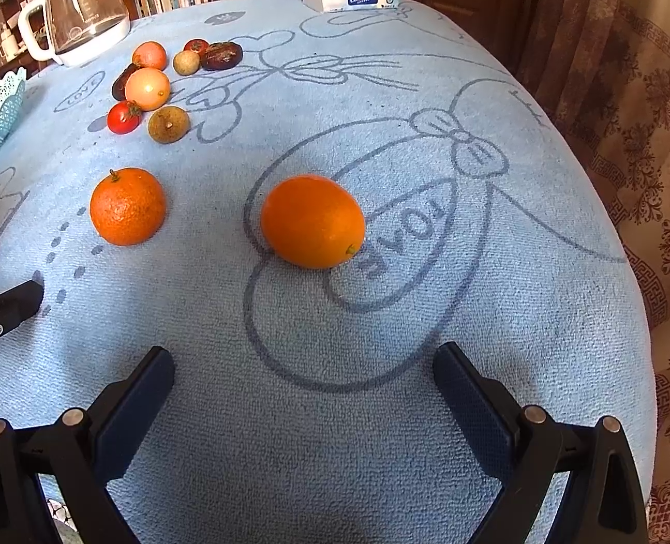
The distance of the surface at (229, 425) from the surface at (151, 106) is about 233 millimeters.
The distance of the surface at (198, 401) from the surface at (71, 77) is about 482 millimeters.
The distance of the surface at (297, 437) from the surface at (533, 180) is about 193 millimeters.
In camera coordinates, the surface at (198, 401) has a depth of 99 millimeters.
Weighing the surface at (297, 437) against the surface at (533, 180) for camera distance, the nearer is the surface at (297, 437).
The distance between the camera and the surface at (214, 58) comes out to 222 millimeters.
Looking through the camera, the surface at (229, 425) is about 95 millimeters away.
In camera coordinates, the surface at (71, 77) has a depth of 266 millimeters.
